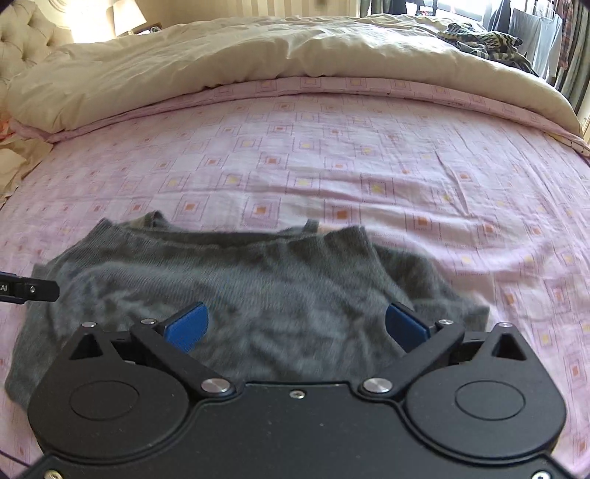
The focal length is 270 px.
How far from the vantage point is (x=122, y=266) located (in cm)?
22.8

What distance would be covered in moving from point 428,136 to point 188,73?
17.37 inches

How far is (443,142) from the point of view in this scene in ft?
1.139

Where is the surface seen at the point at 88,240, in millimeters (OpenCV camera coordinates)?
(-244, -2, 252)

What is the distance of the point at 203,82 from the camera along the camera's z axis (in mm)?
447

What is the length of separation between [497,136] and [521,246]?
0.263m

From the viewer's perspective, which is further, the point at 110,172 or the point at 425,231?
the point at 110,172

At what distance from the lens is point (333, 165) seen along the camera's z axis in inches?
12.50

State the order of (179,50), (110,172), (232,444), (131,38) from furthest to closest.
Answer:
(131,38), (179,50), (110,172), (232,444)

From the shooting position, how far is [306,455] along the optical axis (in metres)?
0.038

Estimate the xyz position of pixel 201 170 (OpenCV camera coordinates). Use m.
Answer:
(-0.122, -0.090, 0.324)

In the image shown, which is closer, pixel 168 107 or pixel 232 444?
pixel 232 444

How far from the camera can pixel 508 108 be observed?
0.407 meters

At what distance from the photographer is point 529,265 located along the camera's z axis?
8.35 inches

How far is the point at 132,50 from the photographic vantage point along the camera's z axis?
633 millimetres

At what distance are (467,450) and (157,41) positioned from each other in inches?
44.11

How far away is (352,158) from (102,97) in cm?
55.9

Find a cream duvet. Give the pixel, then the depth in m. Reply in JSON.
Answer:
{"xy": [221, 59], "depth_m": 0.417}
